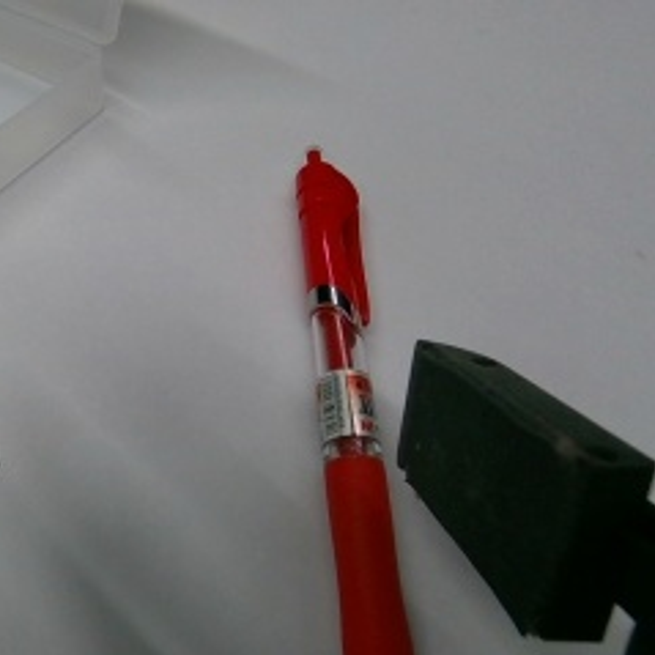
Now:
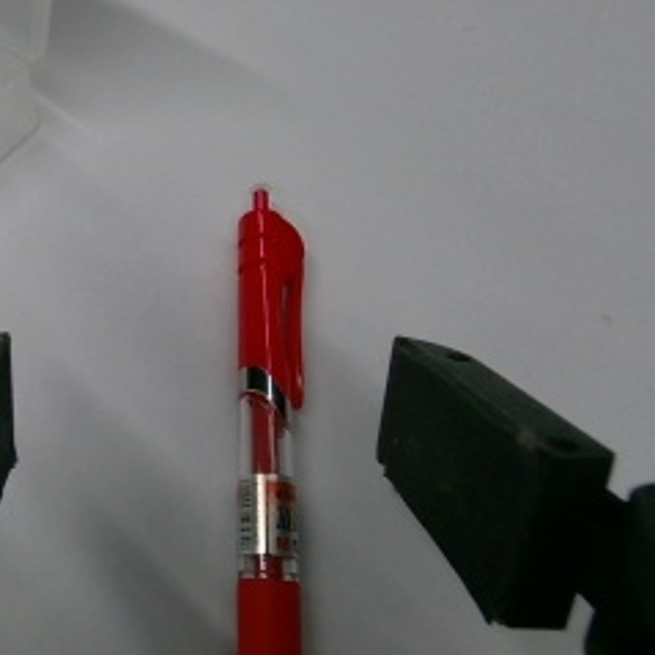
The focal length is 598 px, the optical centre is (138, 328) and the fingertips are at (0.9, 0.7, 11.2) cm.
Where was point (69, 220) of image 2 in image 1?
[138, 182]
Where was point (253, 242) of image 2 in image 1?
[311, 189]
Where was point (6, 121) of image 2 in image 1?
[78, 100]
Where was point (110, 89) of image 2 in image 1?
[169, 80]
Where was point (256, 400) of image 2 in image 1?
[326, 312]
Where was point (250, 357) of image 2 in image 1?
[318, 279]
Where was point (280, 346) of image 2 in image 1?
[345, 271]
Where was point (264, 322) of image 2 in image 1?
[328, 250]
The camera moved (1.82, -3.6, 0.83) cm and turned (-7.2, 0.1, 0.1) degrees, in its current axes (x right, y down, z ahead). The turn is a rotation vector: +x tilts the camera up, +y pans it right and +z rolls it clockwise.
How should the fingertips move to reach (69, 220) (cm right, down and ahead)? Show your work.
In image 1: (138, 182)
Lens distortion: small
Without the rotation = (138, 182) rotated by (7.2, -0.1, -0.1) degrees = (137, 99)
Disparity in y = 99 - 220 = -121 px
Pixels from centre = 99 - 328 = -229 px
Depth = (focal length * move down - pixels from centre * move ahead) / disparity = (598 * (-3.6) - (-229) * 0.83) / (-121) = (-2152.8 - (-190.07)) / (-121) = -1962.73 / (-121) = 16.2 cm
Right of the camera = (x - centre x) * depth / focal length = (69 - 138) * 16.2 / 598 = -1.9 cm
Down from the camera = (y - centre y) * depth / focal length = (220 - 328) * 16.2 / 598 = -2.9 cm
From the fingertips = (right, down, depth) - fingertips = (-1.9, -2.9, 16.2) - (0.9, 0.7, 11.2) = (-2.8, -3.6, 5.0) cm
Between the fingers? no
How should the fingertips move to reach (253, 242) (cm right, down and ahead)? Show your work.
In image 1: (311, 189)
Lens distortion: small
Without the rotation = (311, 189) rotated by (7.2, -0.1, -0.1) degrees = (316, 107)
Disparity in y = 107 - 242 = -135 px
Pixels from centre = 107 - 328 = -221 px
Depth = (focal length * move down - pixels from centre * move ahead) / disparity = (598 * (-3.6) - (-221) * 0.83) / (-135) = (-2152.8 - (-183.43)) / (-135) = -1969.37 / (-135) = 14.6 cm
Right of the camera = (x - centre x) * depth / focal length = (253 - 138) * 14.6 / 598 = 2.8 cm
Down from the camera = (y - centre y) * depth / focal length = (242 - 328) * 14.6 / 598 = -2.1 cm
From the fingertips = (right, down, depth) - fingertips = (2.8, -2.1, 14.6) - (0.9, 0.7, 11.2) = (1.9, -2.8, 3.4) cm
Between the fingers? no
